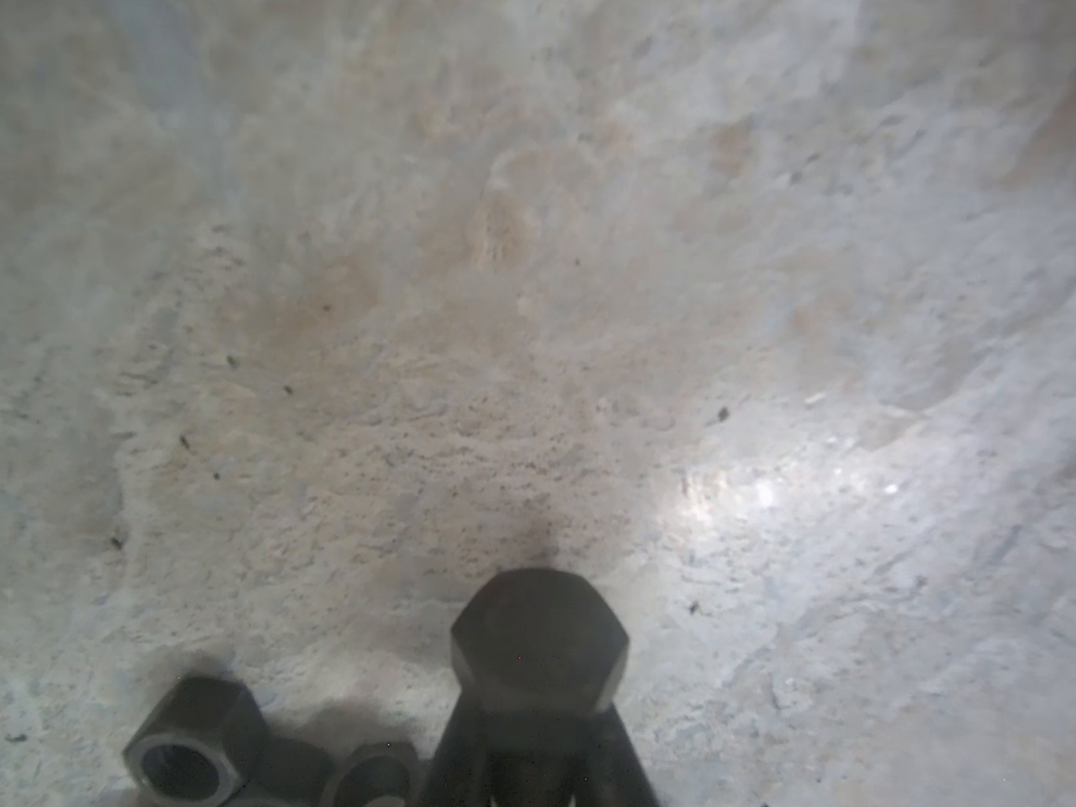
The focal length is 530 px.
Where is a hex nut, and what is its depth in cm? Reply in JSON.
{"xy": [195, 747], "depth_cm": 9.8}
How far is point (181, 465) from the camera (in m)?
0.09
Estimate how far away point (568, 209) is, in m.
0.08
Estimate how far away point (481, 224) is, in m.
0.08
